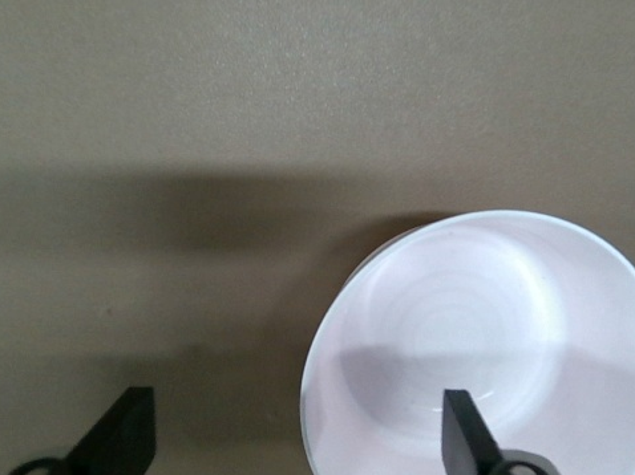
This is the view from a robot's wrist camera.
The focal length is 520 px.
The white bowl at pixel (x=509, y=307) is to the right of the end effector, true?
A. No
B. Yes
B. Yes
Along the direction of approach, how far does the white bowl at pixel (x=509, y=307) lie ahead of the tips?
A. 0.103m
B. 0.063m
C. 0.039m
C. 0.039m
